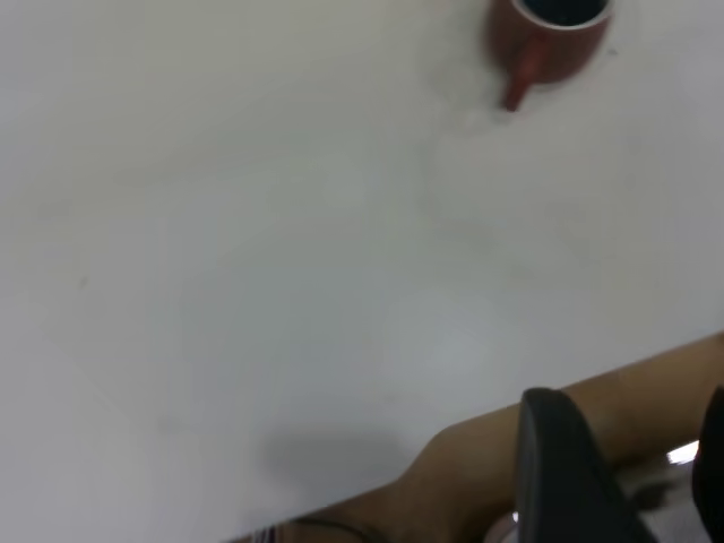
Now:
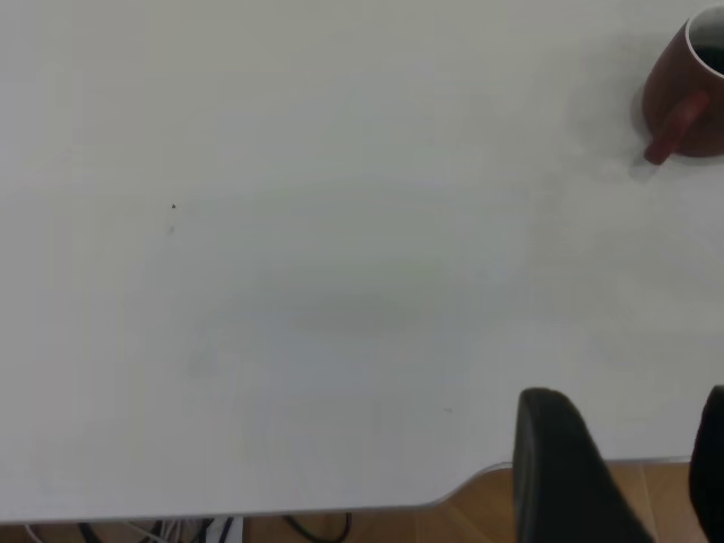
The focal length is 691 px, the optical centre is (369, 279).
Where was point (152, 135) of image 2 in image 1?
[32, 217]
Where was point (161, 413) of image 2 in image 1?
[150, 480]
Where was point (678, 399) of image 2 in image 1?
[575, 326]
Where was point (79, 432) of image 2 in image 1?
[88, 518]
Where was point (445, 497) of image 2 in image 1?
[407, 469]
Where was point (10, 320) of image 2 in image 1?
out of view
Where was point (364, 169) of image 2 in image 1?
[248, 189]
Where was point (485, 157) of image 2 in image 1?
[357, 142]
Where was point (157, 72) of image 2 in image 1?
[10, 146]
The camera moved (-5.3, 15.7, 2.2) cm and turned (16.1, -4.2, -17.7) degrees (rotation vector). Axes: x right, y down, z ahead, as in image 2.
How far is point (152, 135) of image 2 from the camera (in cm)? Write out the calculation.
Match in image 1: (32, 217)
Lens distortion: small
Without the rotation = (32, 217) rotated by (-16.1, 4.2, 17.7) degrees = (98, 319)
Shift in y = 319 - 135 = 184 px
Pixels from centre = 319 - 279 = 40 px
Depth = (focal length × move down - pixels from centre × move ahead) / shift = (691 × 15.7 - 40 × 2.2) / 184 = (10848.7 - 88) / 184 = 10760.7 / 184 = 58.5 cm
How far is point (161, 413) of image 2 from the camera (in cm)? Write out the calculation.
Match in image 1: (150, 480)
Lens distortion: small
Without the rotation = (150, 480) rotated by (-16.1, 4.2, 17.7) degrees = (96, 624)
Shift in y = 624 - 413 = 211 px
Pixels from centre = 624 - 279 = 345 px
Depth = (focal length × move down - pixels from centre × move ahead) / shift = (691 × 15.7 - 345 × 2.2) / 211 = (10848.7 - 759) / 211 = 10089.7 / 211 = 47.8 cm
